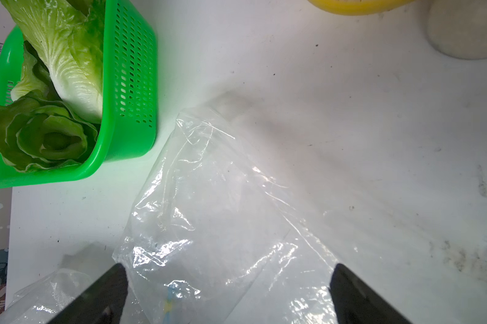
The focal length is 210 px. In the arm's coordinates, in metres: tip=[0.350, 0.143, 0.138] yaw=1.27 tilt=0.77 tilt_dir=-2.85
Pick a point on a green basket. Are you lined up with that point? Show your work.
Green basket: pixel (128, 86)
Spot straight below the gripper: (289, 229)
Gap right in the picture ≈ -0.169 m
Gap up in the picture ≈ 0.151 m
Picture right, in the arm's axes = (cos(yaw), sin(yaw)) = (cos(1.27), sin(1.27)) = (0.296, 0.955)
Picture up, in the arm's axes = (-sin(yaw), cos(yaw)) = (-0.955, 0.296)
Move = gap right * picture right + gap up * picture up = -0.169 * (0.296, 0.955) + 0.151 * (-0.955, 0.296) = (-0.194, -0.117) m
Target = tip + move = (0.350, 0.143) + (-0.194, -0.117) = (0.156, 0.026) m
Distance to move = sqrt((-0.194)^2 + (-0.117)^2) = 0.227 m
Lined up (within 0.02 m)? 0.227 >= 0.02, so no
